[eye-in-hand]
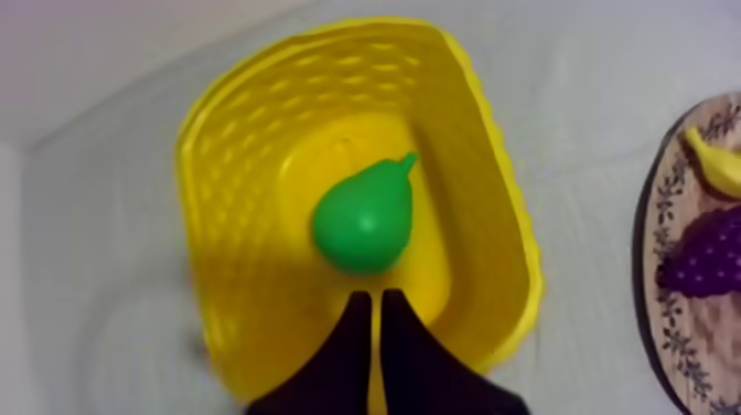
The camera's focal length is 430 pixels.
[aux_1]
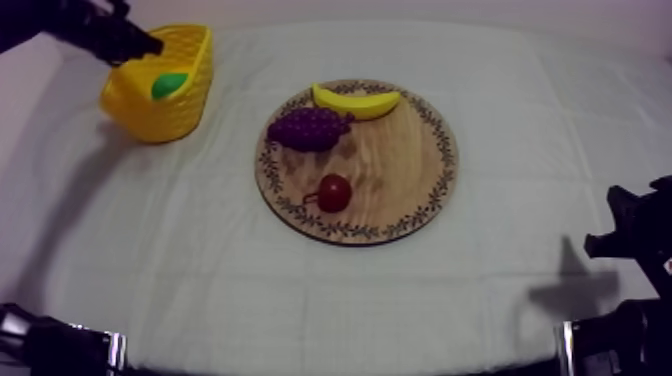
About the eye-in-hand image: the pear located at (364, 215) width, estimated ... 0.069 m
